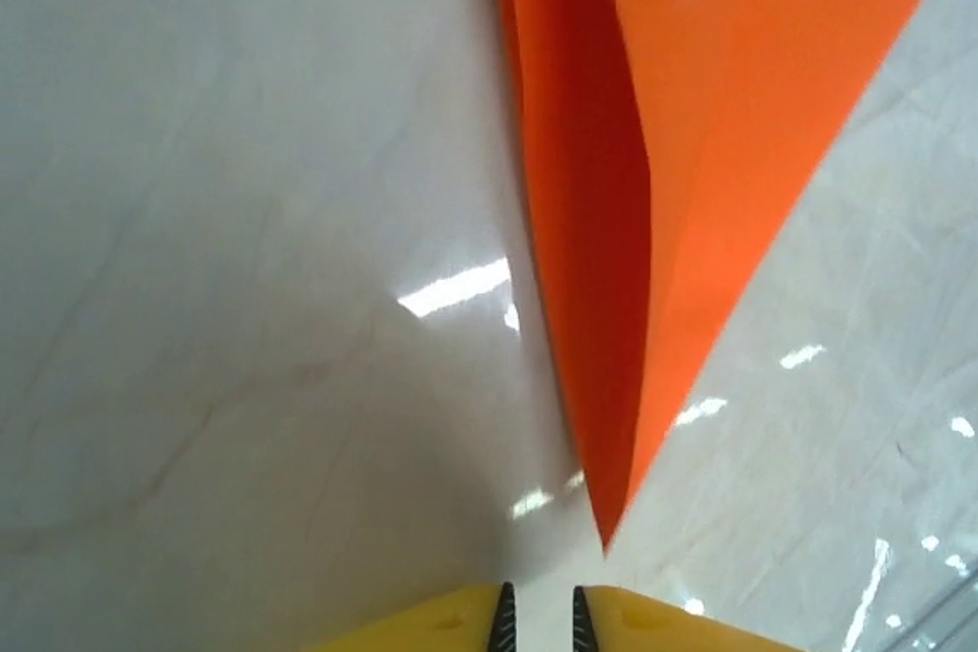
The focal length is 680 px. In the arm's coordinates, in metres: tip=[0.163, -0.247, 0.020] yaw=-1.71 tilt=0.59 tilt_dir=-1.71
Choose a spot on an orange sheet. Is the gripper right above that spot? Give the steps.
Orange sheet: at (690, 79)
Where the gripper would land: (514, 586)
Offset right in the picture: about 0.018 m
Offset up in the picture: about 0.068 m
Picture right, in the arm's axes = (cos(yaw), sin(yaw)) = (cos(-1.71), sin(-1.71)) = (-0.139, -0.990)
Picture up, in the arm's axes = (-sin(yaw), cos(yaw)) = (0.990, -0.139)
Move = offset right * picture right + offset up * picture up = 0.018 * (-0.139, -0.990) + 0.068 * (0.990, -0.139) = (0.065, -0.027) m
Target = tip + move = (0.163, -0.247) + (0.065, -0.027) = (0.228, -0.274) m
Distance to move = sqrt(0.065^2 + (-0.027)^2) = 0.070 m
Lined up (within 0.02 m)? 0.070 >= 0.02, so no
